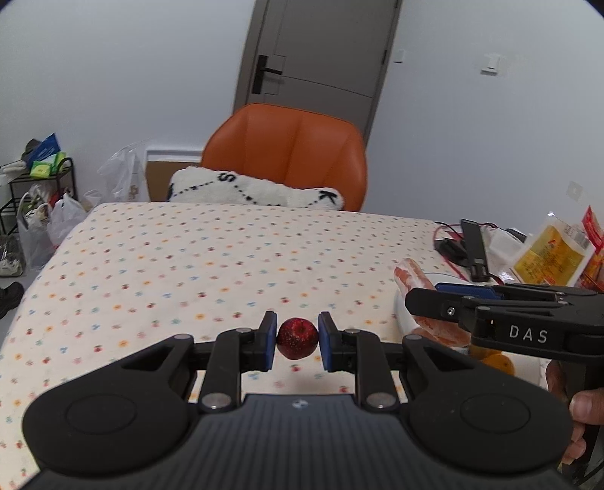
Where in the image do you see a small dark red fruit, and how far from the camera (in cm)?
[297, 338], 12.8 cm

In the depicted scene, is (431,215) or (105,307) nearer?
(105,307)

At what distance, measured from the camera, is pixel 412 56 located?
1222 millimetres

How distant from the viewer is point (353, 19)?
1.233 meters

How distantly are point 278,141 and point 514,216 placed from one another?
2.835 ft

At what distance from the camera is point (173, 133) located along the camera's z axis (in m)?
1.392

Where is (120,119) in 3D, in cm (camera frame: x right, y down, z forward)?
(-102.5, -75.9, 122.9)

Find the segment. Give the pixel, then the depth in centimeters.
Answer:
[413,279], 19.3 centimeters

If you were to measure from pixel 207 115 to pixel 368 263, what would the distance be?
1.421m

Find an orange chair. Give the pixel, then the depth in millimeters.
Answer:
(287, 151), 791 millimeters

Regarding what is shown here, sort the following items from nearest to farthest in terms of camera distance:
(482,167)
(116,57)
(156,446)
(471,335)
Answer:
(156,446) → (471,335) → (482,167) → (116,57)

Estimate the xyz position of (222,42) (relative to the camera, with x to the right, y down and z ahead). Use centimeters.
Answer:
(-42.3, -114.4, 117.2)

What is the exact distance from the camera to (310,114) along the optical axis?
2.582ft

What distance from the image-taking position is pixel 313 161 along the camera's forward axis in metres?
0.776

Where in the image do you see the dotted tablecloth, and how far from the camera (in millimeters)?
(189, 264), 315 millimeters

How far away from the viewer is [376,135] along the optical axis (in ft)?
5.356

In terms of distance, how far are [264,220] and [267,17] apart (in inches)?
56.02

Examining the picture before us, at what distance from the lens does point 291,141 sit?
2.570ft

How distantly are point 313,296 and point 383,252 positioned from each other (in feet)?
0.570

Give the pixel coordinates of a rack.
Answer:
(74,178)

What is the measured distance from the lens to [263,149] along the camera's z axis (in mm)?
778

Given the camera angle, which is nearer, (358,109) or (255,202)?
(255,202)

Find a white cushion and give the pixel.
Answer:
[257,190]
